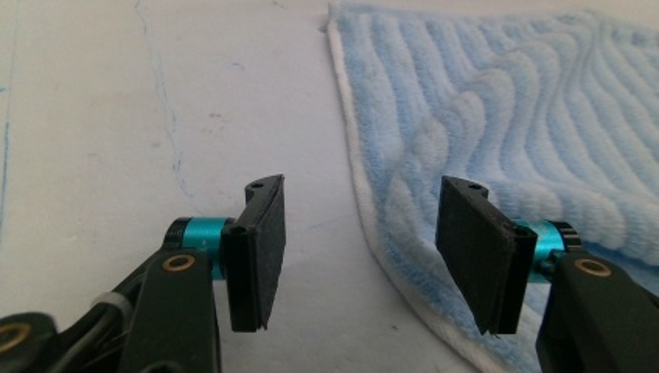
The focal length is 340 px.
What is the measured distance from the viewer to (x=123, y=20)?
169 millimetres

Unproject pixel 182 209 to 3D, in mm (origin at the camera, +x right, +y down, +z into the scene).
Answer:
(-51, 8, 117)

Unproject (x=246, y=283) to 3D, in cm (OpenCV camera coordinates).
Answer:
(-1.7, 2.0, 7.1)

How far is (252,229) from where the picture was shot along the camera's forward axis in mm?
70

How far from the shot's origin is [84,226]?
0.355 feet

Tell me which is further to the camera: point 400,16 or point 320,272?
point 400,16

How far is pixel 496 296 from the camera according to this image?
0.233ft

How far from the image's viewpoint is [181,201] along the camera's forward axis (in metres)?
0.118

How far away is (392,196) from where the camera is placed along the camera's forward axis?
0.134m

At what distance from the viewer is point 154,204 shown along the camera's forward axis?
0.116 meters

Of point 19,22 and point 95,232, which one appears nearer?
point 95,232

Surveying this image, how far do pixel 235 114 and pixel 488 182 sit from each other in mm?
108

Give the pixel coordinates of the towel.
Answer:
[504,109]

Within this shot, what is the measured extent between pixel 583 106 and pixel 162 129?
215mm

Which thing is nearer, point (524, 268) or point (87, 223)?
point (524, 268)

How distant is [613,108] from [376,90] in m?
0.138

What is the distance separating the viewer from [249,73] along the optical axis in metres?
0.161

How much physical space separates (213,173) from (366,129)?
69 millimetres
